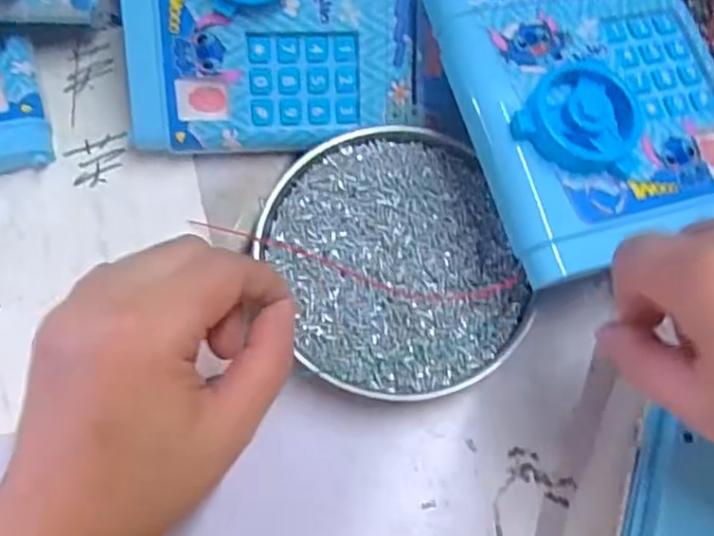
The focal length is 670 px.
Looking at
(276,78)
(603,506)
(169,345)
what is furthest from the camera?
(276,78)

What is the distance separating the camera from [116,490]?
0.218 meters

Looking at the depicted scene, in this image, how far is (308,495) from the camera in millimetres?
308

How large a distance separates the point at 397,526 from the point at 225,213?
0.174 m

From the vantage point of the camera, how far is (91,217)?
34.6 centimetres

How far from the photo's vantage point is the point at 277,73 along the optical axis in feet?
1.107

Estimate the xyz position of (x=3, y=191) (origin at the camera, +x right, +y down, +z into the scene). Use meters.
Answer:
(-0.185, -0.040, 0.353)

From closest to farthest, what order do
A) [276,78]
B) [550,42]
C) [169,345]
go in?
[169,345] < [550,42] < [276,78]

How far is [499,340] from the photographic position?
1.050 ft

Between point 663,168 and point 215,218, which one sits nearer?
point 663,168

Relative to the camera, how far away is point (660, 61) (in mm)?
322

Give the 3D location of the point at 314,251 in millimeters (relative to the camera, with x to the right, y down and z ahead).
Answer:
(-21, -8, 332)

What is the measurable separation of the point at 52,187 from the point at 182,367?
0.182 metres

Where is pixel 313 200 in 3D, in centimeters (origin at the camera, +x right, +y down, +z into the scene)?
(-2.2, -3.4, 33.7)

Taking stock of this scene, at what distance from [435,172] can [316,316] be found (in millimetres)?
96

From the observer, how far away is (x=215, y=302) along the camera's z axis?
0.764 ft

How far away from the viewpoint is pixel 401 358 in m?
0.319

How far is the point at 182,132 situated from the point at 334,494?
19.1cm

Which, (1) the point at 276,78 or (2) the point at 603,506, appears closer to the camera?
(2) the point at 603,506

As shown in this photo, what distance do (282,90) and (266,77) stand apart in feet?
0.033

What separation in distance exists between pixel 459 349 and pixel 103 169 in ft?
0.683

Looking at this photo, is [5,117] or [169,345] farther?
[5,117]

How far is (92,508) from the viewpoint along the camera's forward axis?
8.42 inches
